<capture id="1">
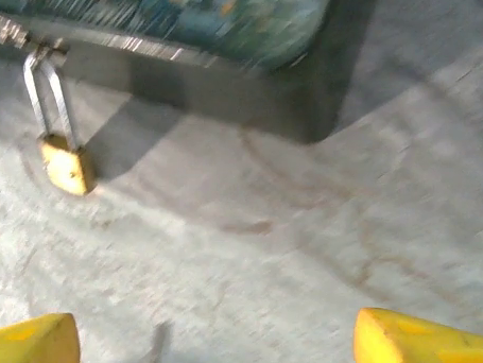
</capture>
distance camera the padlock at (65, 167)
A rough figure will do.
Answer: 0.21m
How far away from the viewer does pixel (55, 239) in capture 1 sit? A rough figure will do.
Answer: 0.22m
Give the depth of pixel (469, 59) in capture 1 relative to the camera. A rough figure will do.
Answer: 0.18m
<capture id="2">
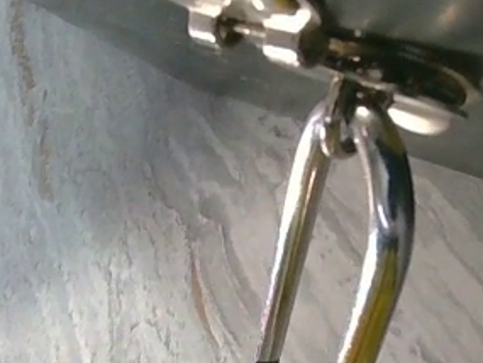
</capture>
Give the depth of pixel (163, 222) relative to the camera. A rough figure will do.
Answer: 0.18m
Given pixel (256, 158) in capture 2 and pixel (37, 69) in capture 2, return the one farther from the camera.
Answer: Pixel (37, 69) in capture 2
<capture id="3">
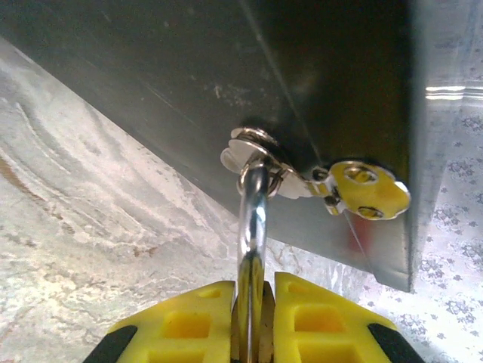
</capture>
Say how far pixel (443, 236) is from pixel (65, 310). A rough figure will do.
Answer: 0.70m
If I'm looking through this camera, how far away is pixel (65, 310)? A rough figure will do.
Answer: 0.10m
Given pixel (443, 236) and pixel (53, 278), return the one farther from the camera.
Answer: Pixel (443, 236)
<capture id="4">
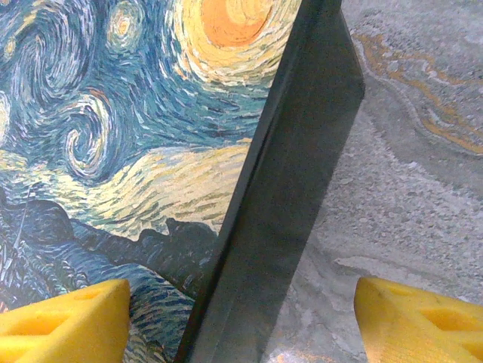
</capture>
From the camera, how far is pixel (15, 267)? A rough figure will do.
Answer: 0.13m
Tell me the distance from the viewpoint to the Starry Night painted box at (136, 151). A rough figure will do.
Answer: 0.10m
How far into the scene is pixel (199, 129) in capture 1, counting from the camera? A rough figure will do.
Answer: 0.21m
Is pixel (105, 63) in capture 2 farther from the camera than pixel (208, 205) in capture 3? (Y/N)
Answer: Y
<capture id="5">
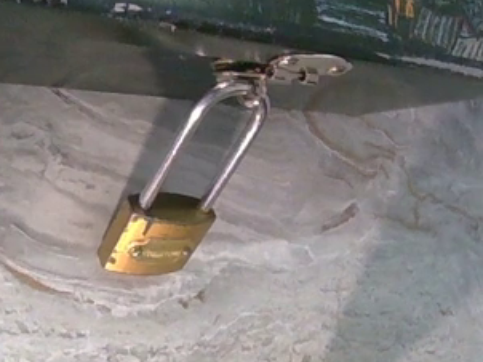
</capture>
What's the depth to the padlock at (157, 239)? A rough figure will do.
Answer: 0.19m
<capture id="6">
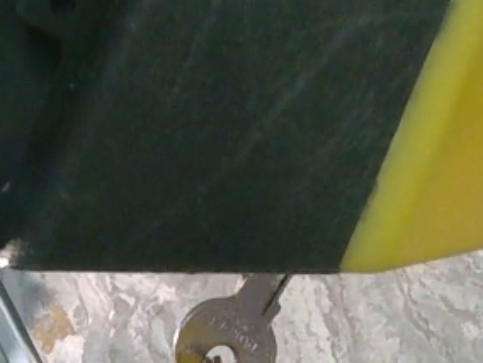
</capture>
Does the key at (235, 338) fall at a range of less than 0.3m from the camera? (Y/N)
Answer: Y
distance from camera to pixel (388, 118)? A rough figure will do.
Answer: 0.07m
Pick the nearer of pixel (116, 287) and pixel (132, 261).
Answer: Pixel (132, 261)
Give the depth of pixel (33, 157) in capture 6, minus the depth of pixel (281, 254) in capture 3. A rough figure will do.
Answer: -0.16m
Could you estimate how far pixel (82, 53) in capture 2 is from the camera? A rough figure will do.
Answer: 0.23m
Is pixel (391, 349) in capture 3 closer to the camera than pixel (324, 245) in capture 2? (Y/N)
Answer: Y
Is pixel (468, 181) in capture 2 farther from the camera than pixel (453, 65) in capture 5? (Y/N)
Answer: N
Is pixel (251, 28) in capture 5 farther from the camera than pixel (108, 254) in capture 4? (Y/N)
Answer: Y
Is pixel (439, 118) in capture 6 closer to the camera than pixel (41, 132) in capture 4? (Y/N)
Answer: Y
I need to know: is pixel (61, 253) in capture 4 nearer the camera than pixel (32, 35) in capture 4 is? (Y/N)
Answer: Y
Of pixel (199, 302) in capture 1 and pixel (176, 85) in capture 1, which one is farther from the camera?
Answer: Pixel (199, 302) in capture 1
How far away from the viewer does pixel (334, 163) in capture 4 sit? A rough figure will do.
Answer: 0.14m
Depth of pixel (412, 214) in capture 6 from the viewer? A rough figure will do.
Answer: 0.07m
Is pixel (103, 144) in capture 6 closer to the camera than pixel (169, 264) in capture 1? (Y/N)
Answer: Y
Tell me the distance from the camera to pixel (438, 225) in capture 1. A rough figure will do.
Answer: 0.17m
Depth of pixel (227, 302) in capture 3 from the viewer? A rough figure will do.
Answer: 0.07m
